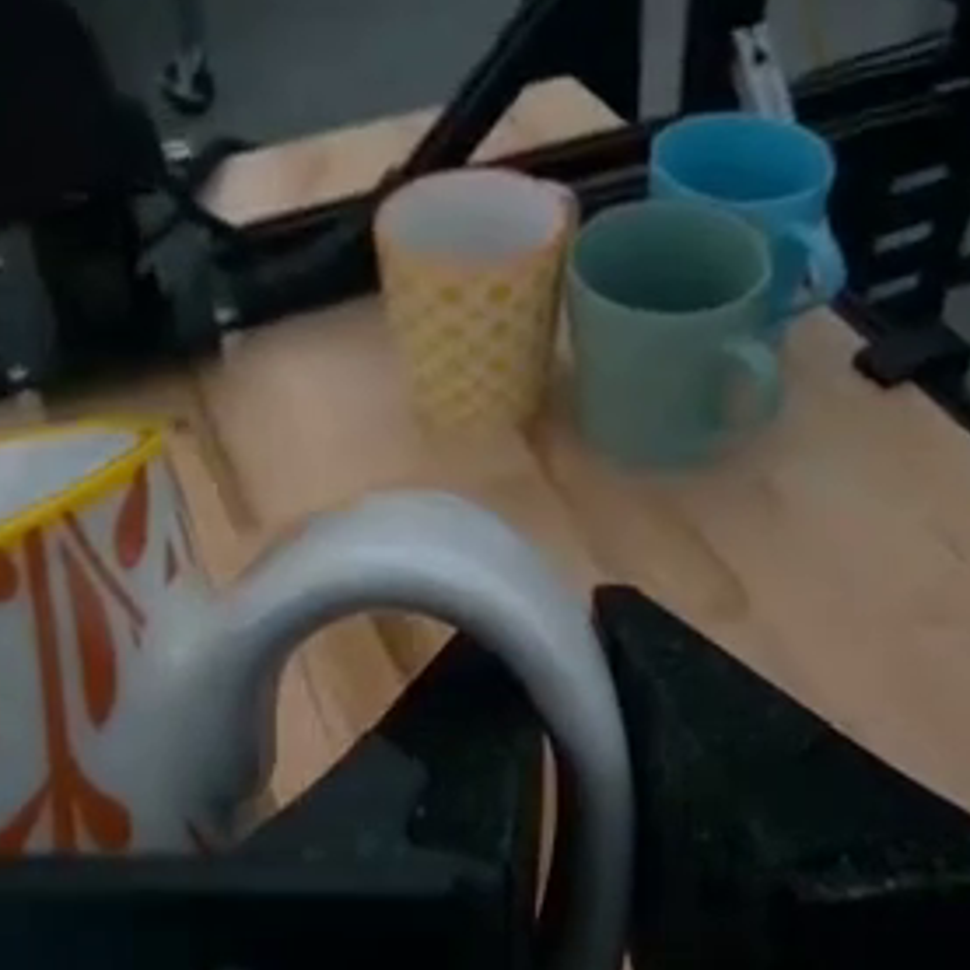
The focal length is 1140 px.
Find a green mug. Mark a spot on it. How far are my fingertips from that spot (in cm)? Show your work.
Where the fingertips would meet: pixel (582, 648), depth ≈ 11.0 cm
Green mug: pixel (674, 369), depth ≈ 48.1 cm
Ahead = object depth − fingertip depth = 48.1 − 11.0 = 37.1 cm
Right of the fingertips ≈ 7.3 cm
Down from the fingertips ≈ -5.3 cm
Straight-line distance = √(ahead² + right² + down²) = √(37.1² + 7.3² + (-5.3)²) = 38.2 cm
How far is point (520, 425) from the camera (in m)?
0.550
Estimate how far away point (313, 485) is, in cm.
53.3
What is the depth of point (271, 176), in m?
0.735
